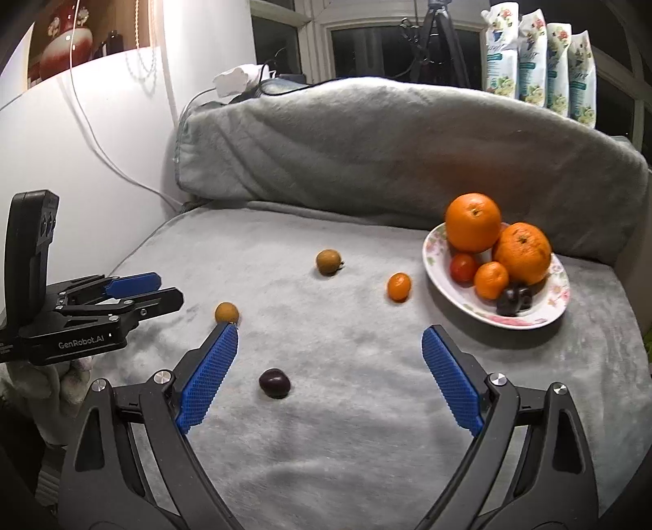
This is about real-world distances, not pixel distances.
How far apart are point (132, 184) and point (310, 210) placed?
352mm

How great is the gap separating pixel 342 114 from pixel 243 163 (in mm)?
201

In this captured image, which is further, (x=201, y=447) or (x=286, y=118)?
(x=286, y=118)

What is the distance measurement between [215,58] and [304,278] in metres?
0.582

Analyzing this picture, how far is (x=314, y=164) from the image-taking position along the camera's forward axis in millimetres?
328

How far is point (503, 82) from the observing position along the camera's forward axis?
0.923ft

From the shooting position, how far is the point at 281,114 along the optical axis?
300mm

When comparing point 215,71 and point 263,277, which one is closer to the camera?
point 263,277

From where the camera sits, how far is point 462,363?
0.078 metres

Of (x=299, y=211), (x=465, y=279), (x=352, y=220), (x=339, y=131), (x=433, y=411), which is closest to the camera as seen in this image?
(x=433, y=411)

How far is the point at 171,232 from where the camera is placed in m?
0.407

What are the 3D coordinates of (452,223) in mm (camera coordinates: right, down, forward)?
(127, -34, 231)

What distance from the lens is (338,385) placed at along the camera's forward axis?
17.4 cm

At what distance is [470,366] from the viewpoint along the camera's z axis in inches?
3.00

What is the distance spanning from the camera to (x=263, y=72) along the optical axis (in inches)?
12.99

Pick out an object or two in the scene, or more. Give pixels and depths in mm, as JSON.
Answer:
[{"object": "brown round fruit", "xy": [328, 262], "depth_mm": 270}, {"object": "small orange fruit", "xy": [398, 286], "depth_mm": 233}, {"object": "dark plum", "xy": [274, 382], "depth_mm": 163}]

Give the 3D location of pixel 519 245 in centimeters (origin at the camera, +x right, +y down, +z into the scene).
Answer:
(19.3, -1.2, 19.9)

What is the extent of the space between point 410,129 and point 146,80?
19.50 inches
